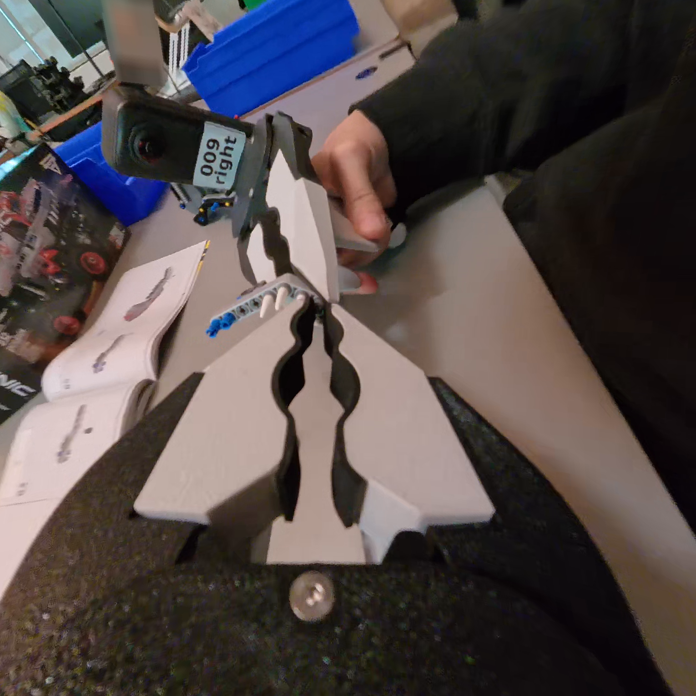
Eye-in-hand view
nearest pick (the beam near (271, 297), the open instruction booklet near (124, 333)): The beam.
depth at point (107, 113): 192 mm.
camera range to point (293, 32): 573 mm.
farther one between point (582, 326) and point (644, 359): Point (582, 326).
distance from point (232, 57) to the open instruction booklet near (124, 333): 527 mm.
